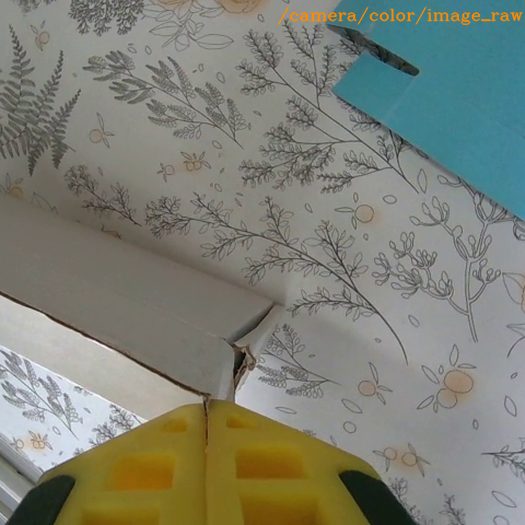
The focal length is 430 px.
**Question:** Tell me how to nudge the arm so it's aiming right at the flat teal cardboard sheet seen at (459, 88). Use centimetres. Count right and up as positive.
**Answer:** 11.5, 6.3

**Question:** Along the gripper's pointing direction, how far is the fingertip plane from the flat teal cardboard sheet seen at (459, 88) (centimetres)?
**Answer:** 13.1

